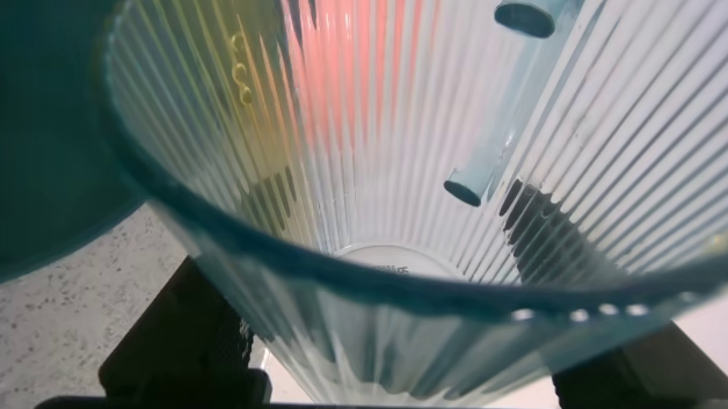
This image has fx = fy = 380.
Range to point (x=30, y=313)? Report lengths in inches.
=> 7.3 in
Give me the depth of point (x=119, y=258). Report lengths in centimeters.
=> 22.7 cm
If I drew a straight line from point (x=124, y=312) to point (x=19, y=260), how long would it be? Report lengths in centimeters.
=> 19.3 cm
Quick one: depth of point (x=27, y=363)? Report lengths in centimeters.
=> 19.6 cm
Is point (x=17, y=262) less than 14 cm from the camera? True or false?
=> true
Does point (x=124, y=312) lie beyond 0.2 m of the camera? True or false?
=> true
